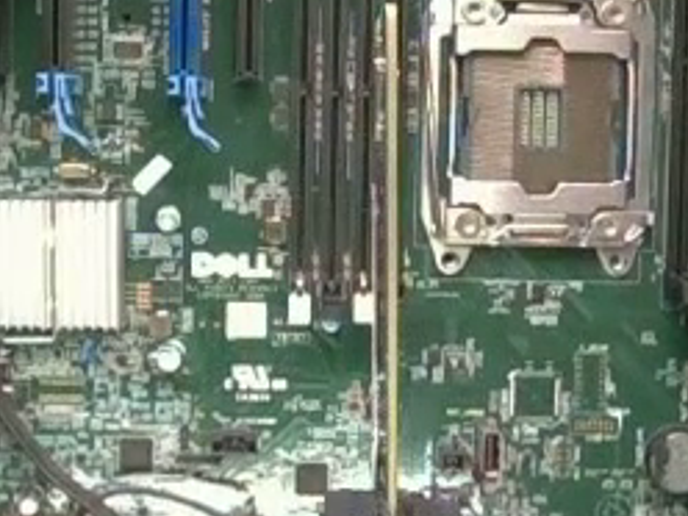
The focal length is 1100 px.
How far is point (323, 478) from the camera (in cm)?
36.6
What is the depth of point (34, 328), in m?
0.355
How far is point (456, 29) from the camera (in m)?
0.358
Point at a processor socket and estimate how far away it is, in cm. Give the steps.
Location: (534, 131)
Opposite edges: (425, 116), (642, 116)
Apparent span = 642 − 425 = 217 px
True span ≈ 7.2 cm
Distance from the camera = focal length × true span ÷ apparent span = 1100 × 7.2 ÷ 217 = 36.5 cm
